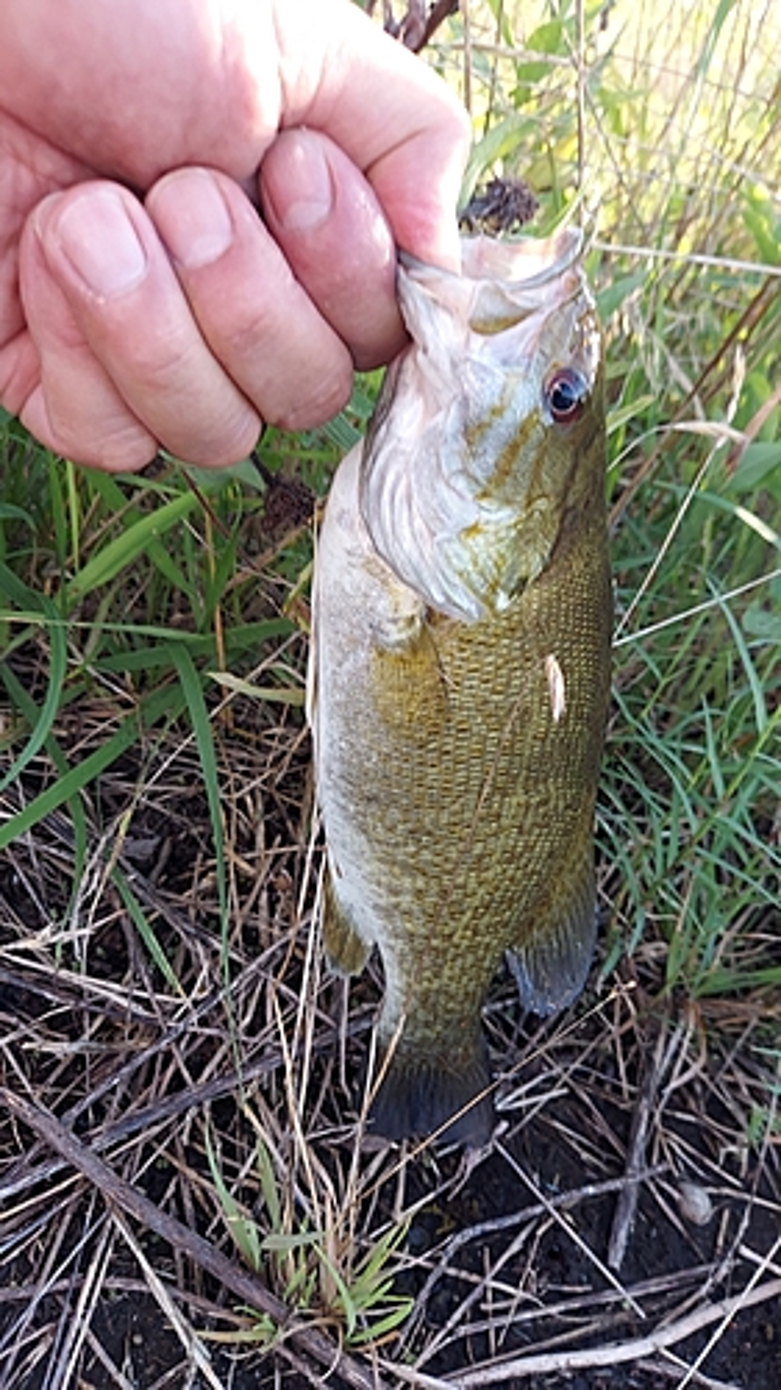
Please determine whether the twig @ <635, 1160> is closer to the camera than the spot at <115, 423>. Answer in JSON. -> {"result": false}
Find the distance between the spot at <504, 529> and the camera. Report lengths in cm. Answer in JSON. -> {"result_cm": 44.1}
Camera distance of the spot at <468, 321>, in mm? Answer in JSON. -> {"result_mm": 407}
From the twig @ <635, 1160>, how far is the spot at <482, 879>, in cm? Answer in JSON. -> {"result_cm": 12.9}
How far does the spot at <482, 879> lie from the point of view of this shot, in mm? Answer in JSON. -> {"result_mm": 475}
